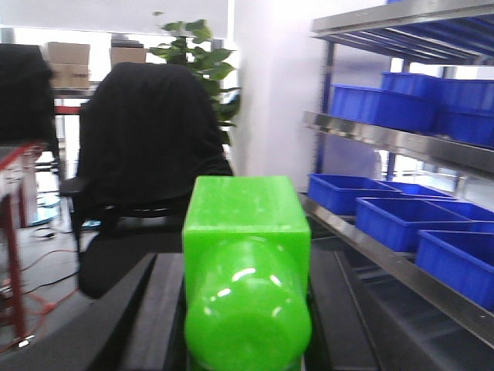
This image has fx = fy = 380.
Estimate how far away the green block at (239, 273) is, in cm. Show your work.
Actual span ≈ 2.8 cm
Endpoints: (185, 274), (309, 273)
Span in the image = √((309 − 185)² + (274 − 273)²) = 124 px
Distance = focal length × actual span ÷ span in the image = 380 × 2.8 ÷ 124 = 8.6 cm
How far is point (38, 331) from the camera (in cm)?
160.7
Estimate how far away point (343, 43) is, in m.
2.23
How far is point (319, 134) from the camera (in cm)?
239.2
